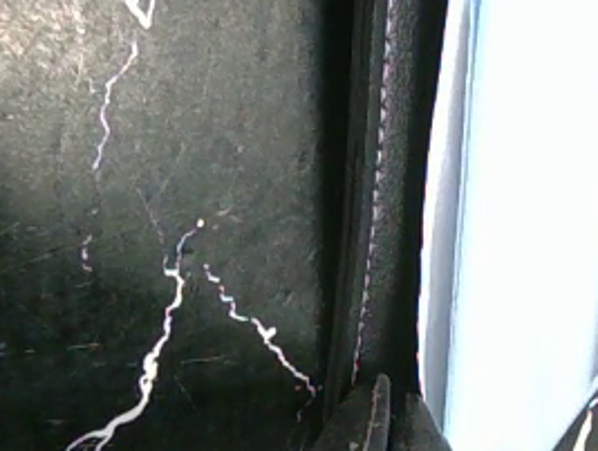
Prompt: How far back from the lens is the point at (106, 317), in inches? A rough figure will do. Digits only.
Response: 4

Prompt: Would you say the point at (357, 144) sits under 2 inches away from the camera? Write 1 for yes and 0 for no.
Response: 0

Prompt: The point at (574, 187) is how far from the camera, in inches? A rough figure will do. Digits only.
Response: 6

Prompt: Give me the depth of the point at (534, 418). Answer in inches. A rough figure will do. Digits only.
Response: 7

